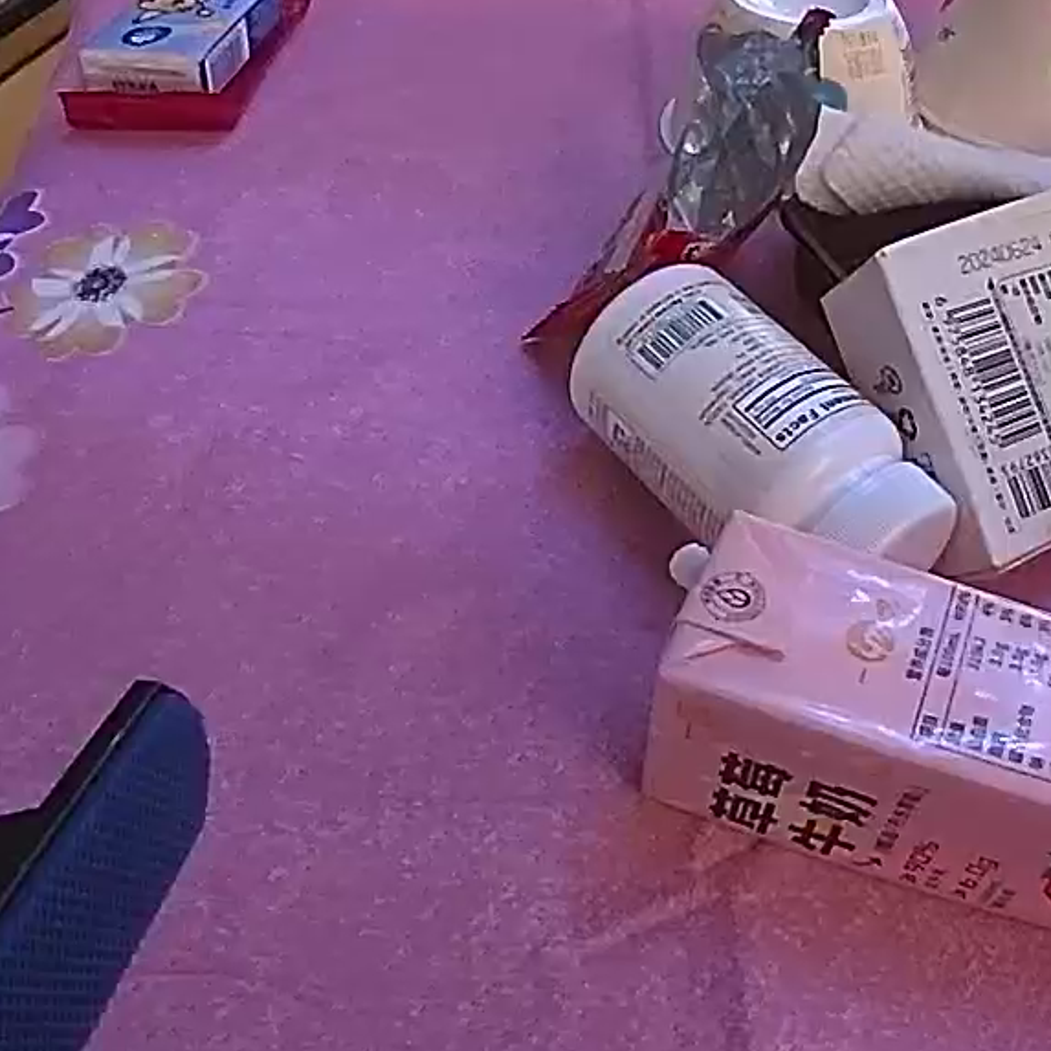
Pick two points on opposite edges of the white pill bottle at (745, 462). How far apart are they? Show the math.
Physical size ≈ 4.5 cm
Edge pixels: (689, 529), (828, 365)
Size in pixels = sqrt((828 - 689)^2 + (529 - 365)^2) = 215 px
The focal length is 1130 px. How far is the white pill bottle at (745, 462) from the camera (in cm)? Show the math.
Distance = focal length * physical size / size in pixels = 1130 * 4.5 / 215 = 23.7 cm
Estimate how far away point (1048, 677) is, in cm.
18.0
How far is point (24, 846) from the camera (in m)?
0.076
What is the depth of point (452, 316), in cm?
31.6
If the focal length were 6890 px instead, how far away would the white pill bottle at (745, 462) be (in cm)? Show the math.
Distance = focal length * physical size / size in pixels = 6890 * 4.5 / 215 = 144.2 cm
